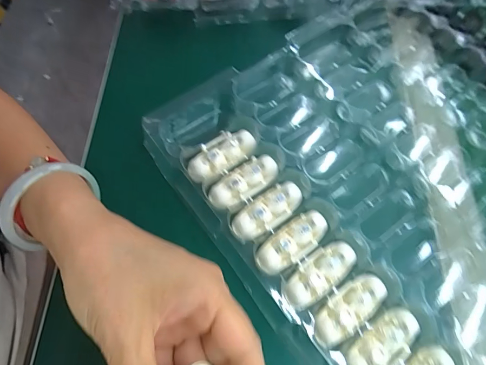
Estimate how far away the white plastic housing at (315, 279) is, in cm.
25.2
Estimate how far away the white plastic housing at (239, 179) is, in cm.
27.8
